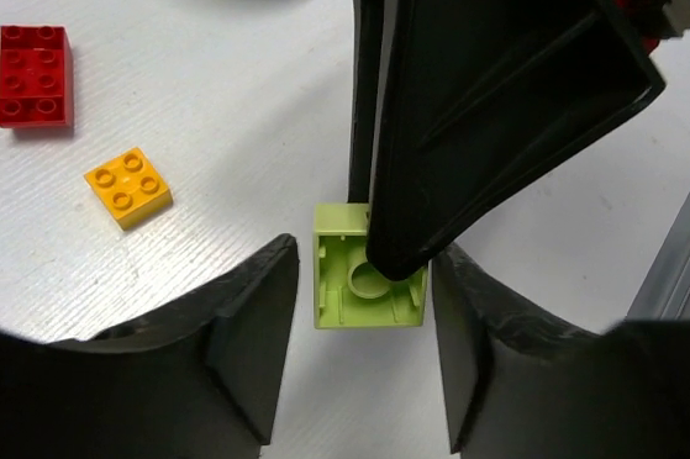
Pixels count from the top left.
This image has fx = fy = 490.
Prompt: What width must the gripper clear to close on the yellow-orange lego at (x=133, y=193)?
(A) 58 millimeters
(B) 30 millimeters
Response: B

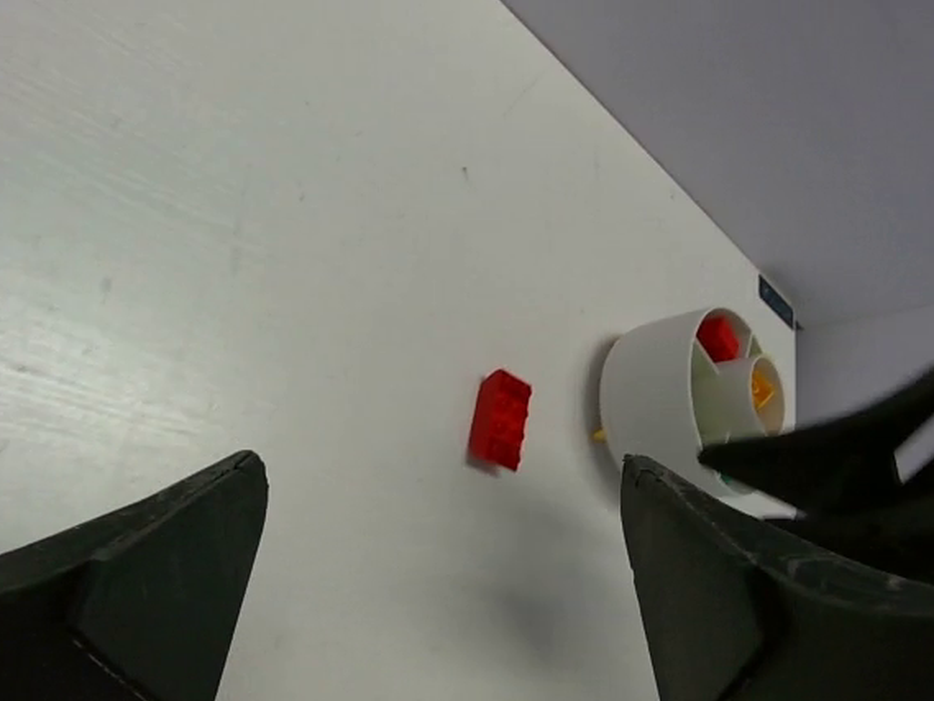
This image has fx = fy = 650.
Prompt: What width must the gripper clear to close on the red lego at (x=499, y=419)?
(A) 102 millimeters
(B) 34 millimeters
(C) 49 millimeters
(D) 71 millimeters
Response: B

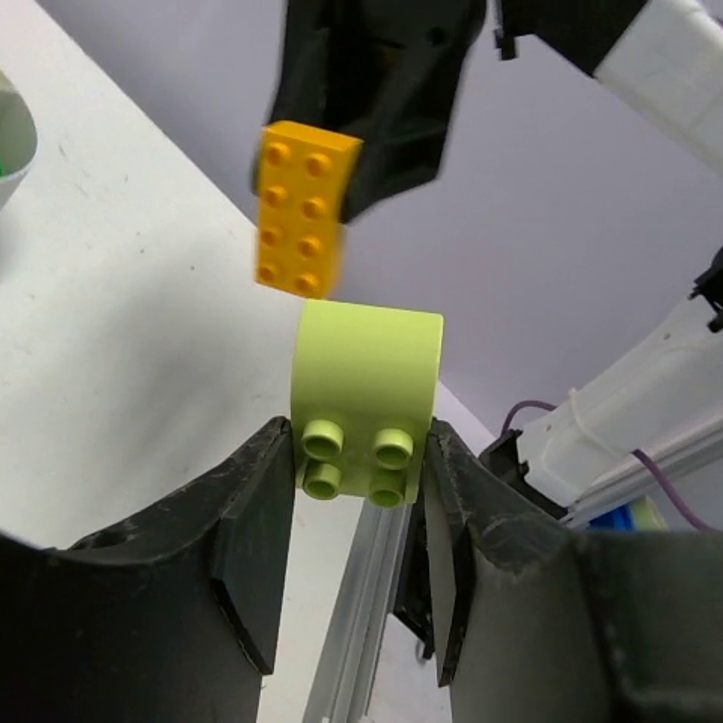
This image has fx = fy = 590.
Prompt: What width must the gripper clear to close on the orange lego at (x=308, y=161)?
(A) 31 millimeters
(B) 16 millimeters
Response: A

